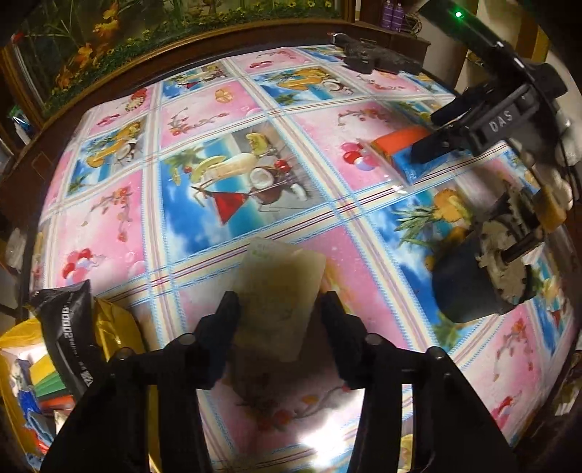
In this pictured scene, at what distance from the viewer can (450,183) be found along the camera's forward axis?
0.583ft

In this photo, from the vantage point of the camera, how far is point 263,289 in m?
0.12

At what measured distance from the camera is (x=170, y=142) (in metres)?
0.22

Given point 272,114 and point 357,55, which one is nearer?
point 272,114

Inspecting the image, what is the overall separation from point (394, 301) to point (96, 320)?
185 millimetres

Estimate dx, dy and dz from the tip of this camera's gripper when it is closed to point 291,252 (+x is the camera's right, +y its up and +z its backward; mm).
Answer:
(7, 27, 0)

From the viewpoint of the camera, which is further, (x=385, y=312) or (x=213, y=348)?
(x=385, y=312)

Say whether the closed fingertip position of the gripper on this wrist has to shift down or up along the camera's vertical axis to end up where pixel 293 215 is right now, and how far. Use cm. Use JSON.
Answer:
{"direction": "up", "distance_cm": 5.2}

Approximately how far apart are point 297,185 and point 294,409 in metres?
0.16

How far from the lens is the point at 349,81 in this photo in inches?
10.78

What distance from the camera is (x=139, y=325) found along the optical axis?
13.1 cm

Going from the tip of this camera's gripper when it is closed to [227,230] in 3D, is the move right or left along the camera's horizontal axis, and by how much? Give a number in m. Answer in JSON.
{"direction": "left", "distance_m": 0.038}

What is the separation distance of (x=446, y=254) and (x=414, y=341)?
76 mm

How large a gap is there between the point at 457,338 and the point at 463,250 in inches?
2.67

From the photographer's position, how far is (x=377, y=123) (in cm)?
21.9

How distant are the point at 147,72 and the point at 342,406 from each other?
123.4cm

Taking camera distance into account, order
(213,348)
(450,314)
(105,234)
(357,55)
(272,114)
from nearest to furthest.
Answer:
1. (213,348)
2. (450,314)
3. (105,234)
4. (272,114)
5. (357,55)

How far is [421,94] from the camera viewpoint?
0.27 meters

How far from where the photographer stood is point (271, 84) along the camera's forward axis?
26.9cm

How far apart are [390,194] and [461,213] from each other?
0.267ft

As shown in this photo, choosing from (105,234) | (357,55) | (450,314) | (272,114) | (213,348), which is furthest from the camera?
(357,55)

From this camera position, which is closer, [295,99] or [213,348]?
[213,348]

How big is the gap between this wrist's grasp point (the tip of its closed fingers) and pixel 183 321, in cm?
6.7

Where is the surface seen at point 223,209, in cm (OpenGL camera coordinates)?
(-4.4, 2.3, -17.1)

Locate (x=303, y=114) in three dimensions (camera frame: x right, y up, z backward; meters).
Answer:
(0.026, 0.142, -0.227)

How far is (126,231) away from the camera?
0.17m

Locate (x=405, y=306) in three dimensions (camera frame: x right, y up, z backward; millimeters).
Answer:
(84, -45, -130)
